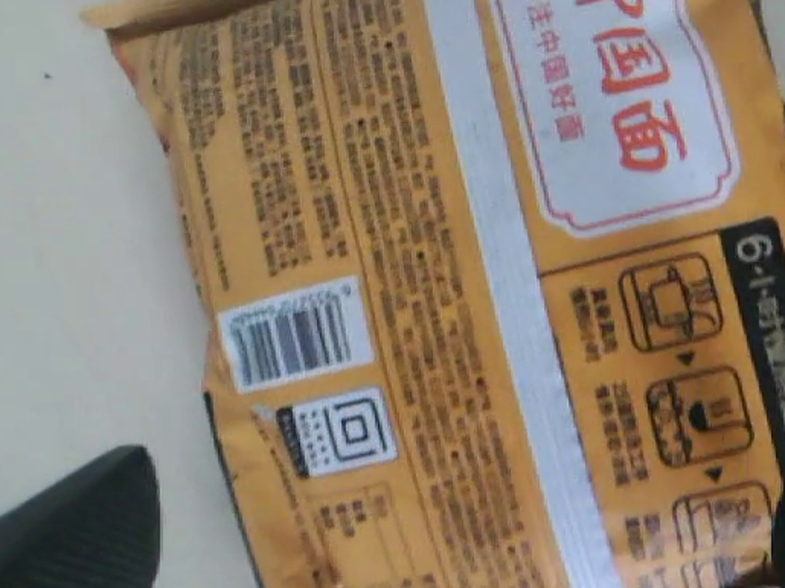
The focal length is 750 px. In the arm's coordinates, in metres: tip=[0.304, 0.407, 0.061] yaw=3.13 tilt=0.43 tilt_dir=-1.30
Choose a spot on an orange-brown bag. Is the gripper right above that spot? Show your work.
Orange-brown bag: at (496, 316)
Spot straight below the gripper: (482, 478)
Gap right in the image ~ 0.003 m
Gap up in the image ~ 0.029 m
Image right, in the arm's axes = (cos(yaw), sin(yaw)) = (cos(3.13), sin(3.13)) = (-1.000, 0.012)
Image up, in the arm's axes = (-sin(yaw), cos(yaw)) = (-0.012, -1.000)
Move = gap right * image right + gap up * image up = 0.003 * (-1.000, 0.012) + 0.029 * (-0.012, -1.000) = (-0.003, -0.029) m
Target = tip + move = (0.304, 0.407) + (-0.003, -0.029) = (0.301, 0.378) m
Length of the move = sqrt((-0.003)**2 + (-0.029)**2) = 0.029 m
Lined up (within 0.02 m)? 0.029 >= 0.02, so no
